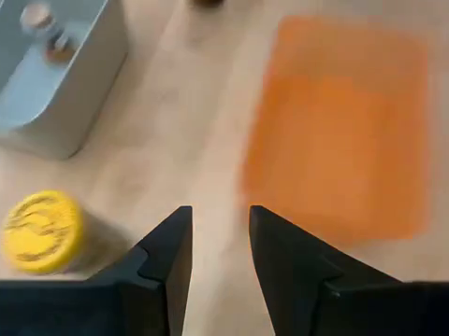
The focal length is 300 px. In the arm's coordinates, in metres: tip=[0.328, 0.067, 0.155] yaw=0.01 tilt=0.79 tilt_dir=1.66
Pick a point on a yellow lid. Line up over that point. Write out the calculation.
Yellow lid: pixel (43, 230)
Where the gripper would land: (217, 274)
Gap right in the picture ≈ -0.099 m
Gap up in the picture ≈ 0.013 m
Picture right, in the arm's axes = (cos(yaw), sin(yaw)) = (cos(0.01), sin(0.01)) = (1.000, 0.010)
Picture up, in the arm's axes = (-sin(yaw), cos(yaw)) = (-0.010, 1.000)
Move = gap right · picture right + gap up · picture up = -0.099 · (1.000, 0.010) + 0.013 · (-0.010, 1.000) = (-0.099, 0.012) m
Target = tip + move = (0.328, 0.067) + (-0.099, 0.012) = (0.229, 0.079) m
Distance to move = √((-0.099)² + 0.012²) = 0.100 m
Lined up already (within 0.02 m)? 0.100 ≥ 0.02, so no
